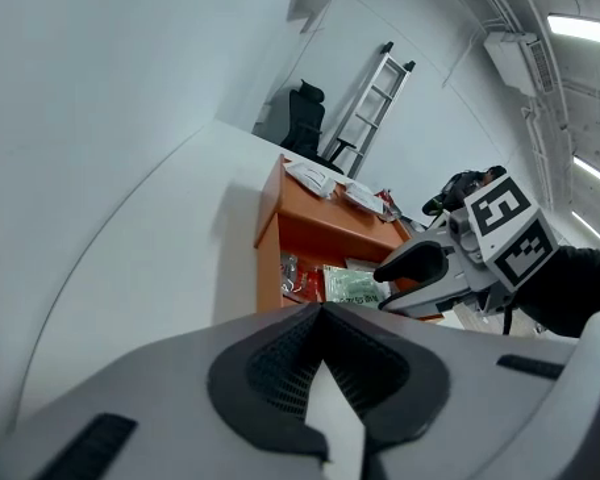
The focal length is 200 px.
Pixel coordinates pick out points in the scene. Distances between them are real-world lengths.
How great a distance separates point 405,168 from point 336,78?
1733 millimetres

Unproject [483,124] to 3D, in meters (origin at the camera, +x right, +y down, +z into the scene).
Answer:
(3.084, -1.856, 2.146)

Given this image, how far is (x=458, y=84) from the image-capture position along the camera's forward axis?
5.695ft

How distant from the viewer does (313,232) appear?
0.820 feet

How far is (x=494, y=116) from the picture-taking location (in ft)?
6.680

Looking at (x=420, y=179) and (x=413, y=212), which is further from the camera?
(x=413, y=212)

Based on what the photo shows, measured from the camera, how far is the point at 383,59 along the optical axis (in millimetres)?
1477

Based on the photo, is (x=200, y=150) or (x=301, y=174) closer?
(x=301, y=174)

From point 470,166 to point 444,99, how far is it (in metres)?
1.546

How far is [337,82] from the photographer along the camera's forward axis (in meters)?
1.756

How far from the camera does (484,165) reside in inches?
107.03

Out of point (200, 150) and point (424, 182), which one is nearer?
point (200, 150)

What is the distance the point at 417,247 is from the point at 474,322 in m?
2.990

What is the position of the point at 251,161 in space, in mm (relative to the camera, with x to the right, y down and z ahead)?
(-114, -180, 431)

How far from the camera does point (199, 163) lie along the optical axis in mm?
323

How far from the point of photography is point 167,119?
0.759 ft

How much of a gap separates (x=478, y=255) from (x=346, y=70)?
8.017ft

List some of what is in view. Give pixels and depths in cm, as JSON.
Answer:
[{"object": "tray", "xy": [292, 228], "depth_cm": 24.2}]
